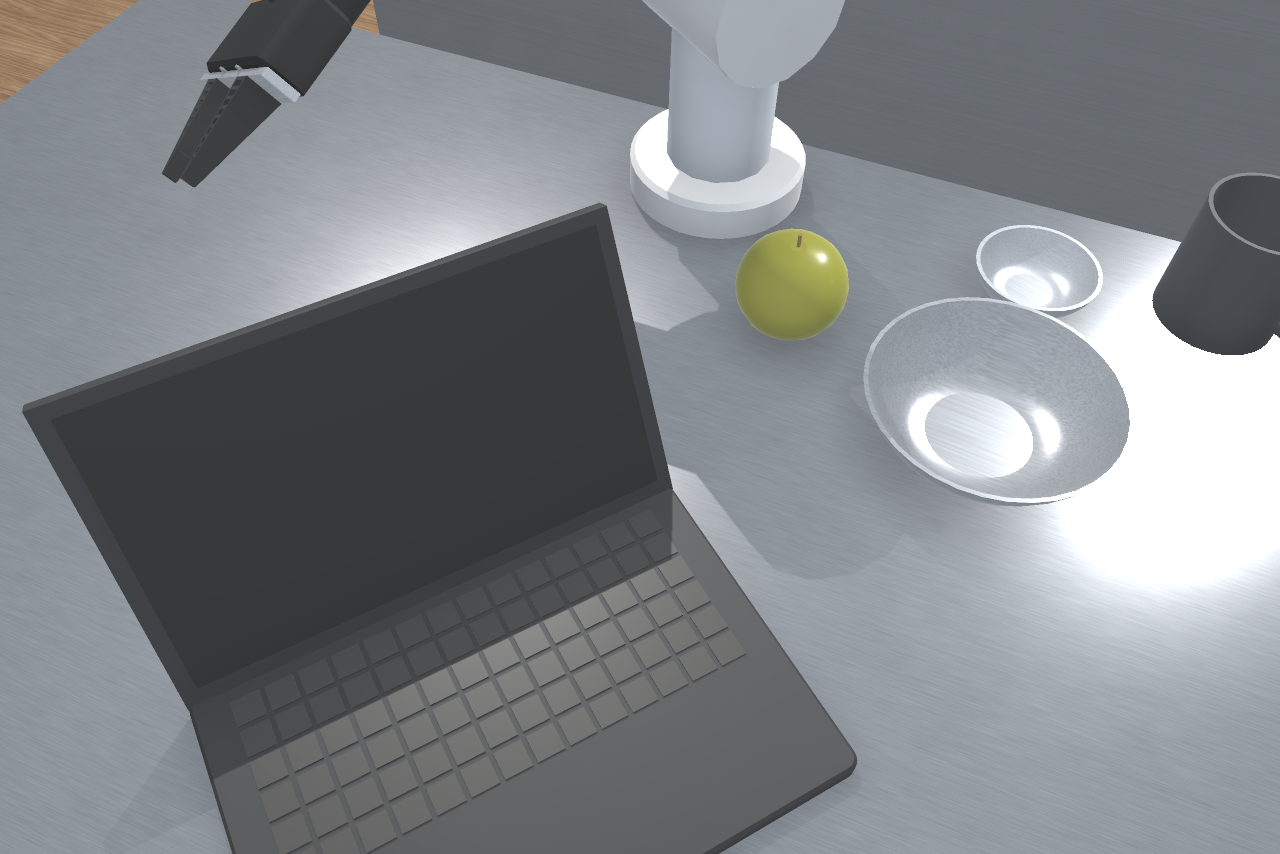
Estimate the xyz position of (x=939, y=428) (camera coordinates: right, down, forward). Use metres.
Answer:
(0.202, 0.001, 0.701)

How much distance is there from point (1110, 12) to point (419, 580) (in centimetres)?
90.0

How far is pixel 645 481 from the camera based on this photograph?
0.648m

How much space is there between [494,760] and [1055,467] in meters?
0.398

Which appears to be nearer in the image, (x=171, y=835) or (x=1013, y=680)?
(x=171, y=835)

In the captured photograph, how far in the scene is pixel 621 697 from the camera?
573 mm

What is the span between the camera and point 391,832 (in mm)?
526

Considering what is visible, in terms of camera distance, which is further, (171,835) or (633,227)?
(633,227)

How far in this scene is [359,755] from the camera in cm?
55.0

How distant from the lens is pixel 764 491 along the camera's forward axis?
2.208 ft

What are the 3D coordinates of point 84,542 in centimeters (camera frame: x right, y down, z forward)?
(-34.3, 7.1, 64.3)

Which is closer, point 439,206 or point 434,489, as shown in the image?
point 434,489

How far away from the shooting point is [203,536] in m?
0.537

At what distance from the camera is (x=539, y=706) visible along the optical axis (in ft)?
1.864

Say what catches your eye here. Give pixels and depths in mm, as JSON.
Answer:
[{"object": "bowl", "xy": [998, 401], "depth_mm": 717}]

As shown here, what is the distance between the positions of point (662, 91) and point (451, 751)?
988 millimetres

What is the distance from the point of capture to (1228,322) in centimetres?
72.8

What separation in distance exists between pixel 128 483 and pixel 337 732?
0.555 ft
